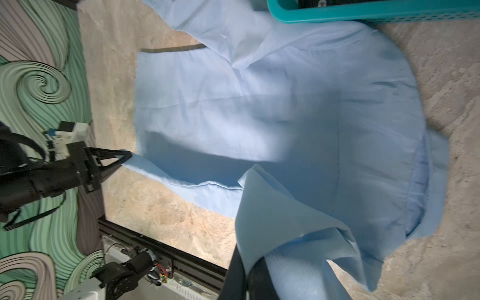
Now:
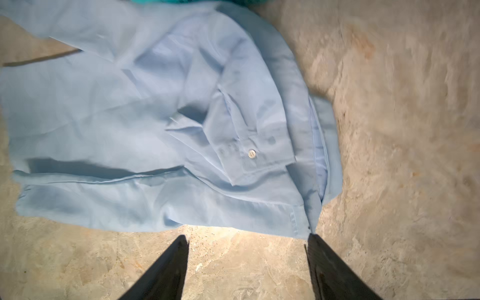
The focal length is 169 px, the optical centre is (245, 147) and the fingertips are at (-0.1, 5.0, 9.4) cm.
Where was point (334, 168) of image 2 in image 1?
[433, 209]
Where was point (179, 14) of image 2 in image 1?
[308, 31]
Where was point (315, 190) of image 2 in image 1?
[401, 224]
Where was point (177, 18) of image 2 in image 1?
[305, 34]
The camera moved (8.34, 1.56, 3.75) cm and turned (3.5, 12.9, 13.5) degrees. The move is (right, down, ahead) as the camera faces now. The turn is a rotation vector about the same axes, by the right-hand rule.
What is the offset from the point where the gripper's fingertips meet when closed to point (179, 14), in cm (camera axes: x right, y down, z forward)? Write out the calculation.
In image 1: (308, 31)
Lens distortion: small
Corrected for the turn = (308, 31) rotated by (-3.5, -12.9, -13.5) degrees = (241, 43)
Disparity in x = 241 − 179 = 62 px
Pixels from centre = 241 − 245 = -4 px
Depth = (focal length × move right − pixels from centre × move ahead) ÷ disparity = (169 × 8.34 − (-4) × 3.75) ÷ 62 = (1409.46 − (-15)) ÷ 62 = 1424.46 ÷ 62 = 23.0 cm
Right of the camera ≈ -9.1 cm
Down from the camera ≈ -17.0 cm
From the fingertips = (right, down, depth) − fingertips = (-9.1, -17.0, 23.0) − (-0.1, 5.0, 9.4) = (-9.0, -22.0, 13.6) cm
Between the fingers? no
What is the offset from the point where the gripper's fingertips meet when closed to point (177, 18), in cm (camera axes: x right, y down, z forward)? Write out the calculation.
In image 1: (305, 34)
Lens distortion: small
Corrected for the turn = (305, 34) rotated by (-3.5, -12.9, -13.5) degrees = (239, 46)
Disparity in x = 239 − 177 = 62 px
Pixels from centre = 239 − 245 = -6 px
Depth = (focal length × move right − pixels from centre × move ahead) ÷ disparity = (169 × 8.34 − (-6) × 3.75) ÷ 62 = (1409.46 − (-22.5)) ÷ 62 = 1431.96 ÷ 62 = 23.1 cm
Right of the camera ≈ -9.4 cm
Down from the camera ≈ -16.6 cm
From the fingertips = (right, down, depth) − fingertips = (-9.4, -16.6, 23.1) − (-0.1, 5.0, 9.4) = (-9.3, -21.6, 13.7) cm
Between the fingers? no
